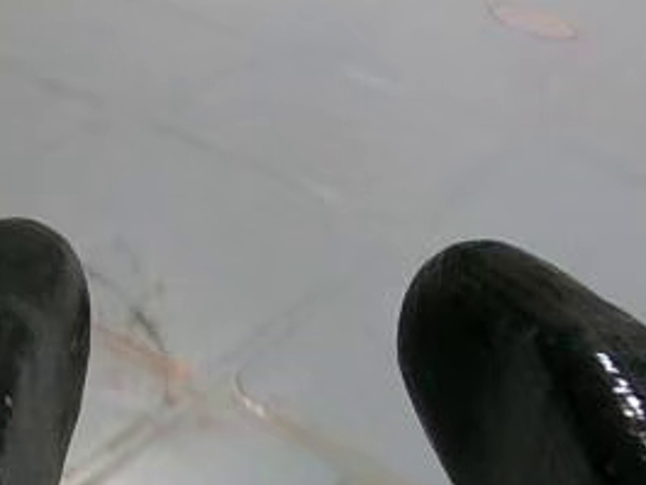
Depth-wise, point column 13, row 240 or point column 96, row 1: which comes first? Use a full sentence.
Answer:
Out of point column 13, row 240 and point column 96, row 1, closest to the camera is point column 13, row 240.
Which object, point column 315, row 240 or point column 420, row 169, has more distance to the camera? Use a full sentence.
Answer:
Of point column 315, row 240 and point column 420, row 169, the one farther from the camera is point column 420, row 169.
Could you estimate how far point column 28, row 10 is from the camera? No need to be exact. Use a full sentence.
Answer:
The estimated depth of point column 28, row 10 from the camera is 404 millimeters.
what depth is point column 396, row 132 at
No need to be exact. Use a full sentence.
Answer:
From the viewpoint of this photo, point column 396, row 132 is 387 millimeters away.
